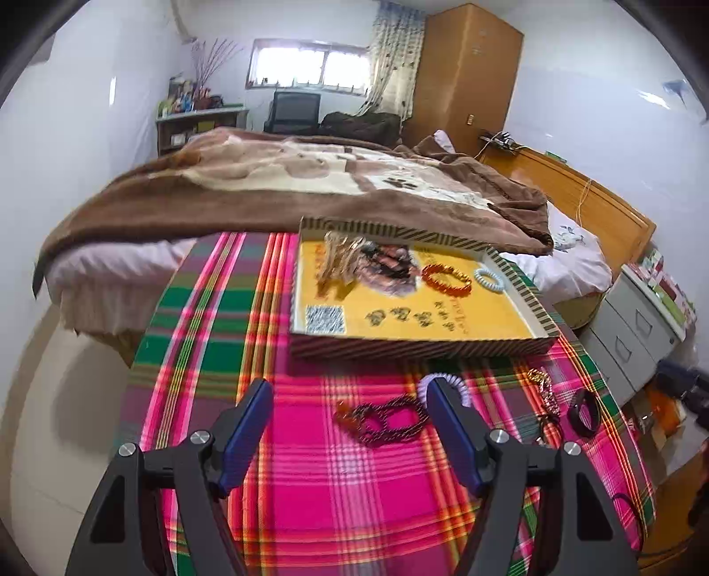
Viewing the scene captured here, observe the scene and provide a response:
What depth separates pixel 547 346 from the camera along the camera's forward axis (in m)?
0.282

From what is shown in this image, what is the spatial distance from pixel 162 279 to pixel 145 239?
91 millimetres

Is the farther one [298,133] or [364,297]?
[298,133]

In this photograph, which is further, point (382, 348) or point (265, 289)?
point (265, 289)

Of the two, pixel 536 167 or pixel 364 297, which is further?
pixel 536 167

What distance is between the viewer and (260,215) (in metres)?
0.513

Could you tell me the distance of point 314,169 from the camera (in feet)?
2.710

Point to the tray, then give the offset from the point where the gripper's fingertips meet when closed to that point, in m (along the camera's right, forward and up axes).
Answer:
(417, 344), offset (0.057, 0.102, 0.005)

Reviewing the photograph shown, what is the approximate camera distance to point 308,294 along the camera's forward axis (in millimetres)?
300

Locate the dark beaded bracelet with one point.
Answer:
[384, 419]

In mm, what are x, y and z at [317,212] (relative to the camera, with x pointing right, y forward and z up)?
(-75, 576, 219)

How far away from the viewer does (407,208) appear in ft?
2.403

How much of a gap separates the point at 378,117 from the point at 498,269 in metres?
2.295

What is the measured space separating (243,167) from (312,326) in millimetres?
621

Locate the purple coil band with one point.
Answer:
(463,389)

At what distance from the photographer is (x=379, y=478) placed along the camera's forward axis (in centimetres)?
16.7

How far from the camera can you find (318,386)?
219 mm

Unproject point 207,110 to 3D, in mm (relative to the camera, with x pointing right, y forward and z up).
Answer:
(-1132, 1472, 1564)

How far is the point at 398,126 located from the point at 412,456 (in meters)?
2.619

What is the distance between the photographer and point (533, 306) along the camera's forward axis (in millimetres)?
329
